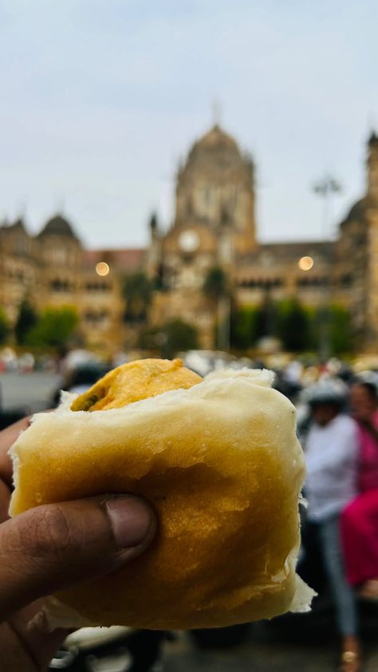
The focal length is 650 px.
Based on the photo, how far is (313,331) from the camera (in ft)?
204

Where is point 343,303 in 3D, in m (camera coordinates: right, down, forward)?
(16.91, -3.54, 71.25)

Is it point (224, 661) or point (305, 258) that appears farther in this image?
point (305, 258)

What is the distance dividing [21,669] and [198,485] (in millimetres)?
758

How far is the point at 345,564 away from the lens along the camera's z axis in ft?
14.5

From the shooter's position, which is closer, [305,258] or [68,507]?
[68,507]

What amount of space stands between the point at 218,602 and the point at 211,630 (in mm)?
3623

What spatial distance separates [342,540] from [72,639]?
1.87 m

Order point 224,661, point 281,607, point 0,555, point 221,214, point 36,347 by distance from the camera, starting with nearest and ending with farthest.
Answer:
point 0,555 → point 281,607 → point 224,661 → point 36,347 → point 221,214

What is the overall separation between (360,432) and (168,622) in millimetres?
3290

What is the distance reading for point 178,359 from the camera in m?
1.76

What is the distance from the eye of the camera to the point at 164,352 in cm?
1025

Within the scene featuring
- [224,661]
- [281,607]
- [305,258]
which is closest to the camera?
[281,607]

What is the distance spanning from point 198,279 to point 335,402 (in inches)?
2698

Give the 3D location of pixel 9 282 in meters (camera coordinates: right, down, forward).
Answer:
(-20.21, -6.08, 73.38)

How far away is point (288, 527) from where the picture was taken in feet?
5.08

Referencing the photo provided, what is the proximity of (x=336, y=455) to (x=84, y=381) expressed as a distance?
2.40 meters

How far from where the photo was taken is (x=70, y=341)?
232 ft

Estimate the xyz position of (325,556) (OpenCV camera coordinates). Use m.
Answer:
(0.95, 1.53, 4.50)

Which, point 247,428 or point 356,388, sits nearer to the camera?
point 247,428

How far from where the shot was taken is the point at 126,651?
13.9 ft

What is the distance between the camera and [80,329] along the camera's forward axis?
76.9 meters

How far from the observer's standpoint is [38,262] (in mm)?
78938
